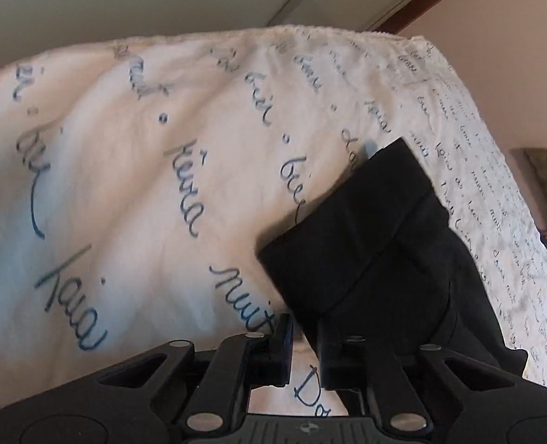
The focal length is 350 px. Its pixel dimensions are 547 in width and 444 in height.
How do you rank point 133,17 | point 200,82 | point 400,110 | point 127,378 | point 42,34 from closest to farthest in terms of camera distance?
1. point 127,378
2. point 200,82
3. point 400,110
4. point 42,34
5. point 133,17

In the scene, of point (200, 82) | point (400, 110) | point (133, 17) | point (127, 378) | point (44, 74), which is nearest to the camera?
point (127, 378)

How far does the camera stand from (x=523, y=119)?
1.08 meters

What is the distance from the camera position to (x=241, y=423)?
2.34 inches

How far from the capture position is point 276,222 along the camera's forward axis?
176 mm

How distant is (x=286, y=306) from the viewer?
0.16 metres

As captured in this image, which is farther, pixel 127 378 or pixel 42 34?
pixel 42 34

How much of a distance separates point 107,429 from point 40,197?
96mm

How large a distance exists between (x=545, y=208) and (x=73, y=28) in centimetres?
164.8

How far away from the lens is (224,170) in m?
0.17

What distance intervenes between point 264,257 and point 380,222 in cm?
8.6

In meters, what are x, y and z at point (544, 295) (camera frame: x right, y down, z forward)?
(0.483, 0.127, 0.469)

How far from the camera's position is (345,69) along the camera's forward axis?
0.29 meters

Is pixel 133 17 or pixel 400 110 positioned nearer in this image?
pixel 400 110

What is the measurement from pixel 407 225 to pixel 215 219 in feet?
0.43

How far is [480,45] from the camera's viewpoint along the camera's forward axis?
1.07 meters

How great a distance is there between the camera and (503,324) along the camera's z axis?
0.31 m

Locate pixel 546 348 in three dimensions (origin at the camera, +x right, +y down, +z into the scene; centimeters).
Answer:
(45.0, 20.7, 41.3)

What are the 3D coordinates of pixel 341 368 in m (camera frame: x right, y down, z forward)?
(0.019, 0.042, 0.092)

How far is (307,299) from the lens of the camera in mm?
161

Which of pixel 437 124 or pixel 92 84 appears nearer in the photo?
pixel 92 84

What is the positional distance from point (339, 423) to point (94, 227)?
0.356 ft

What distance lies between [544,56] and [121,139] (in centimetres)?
147.4
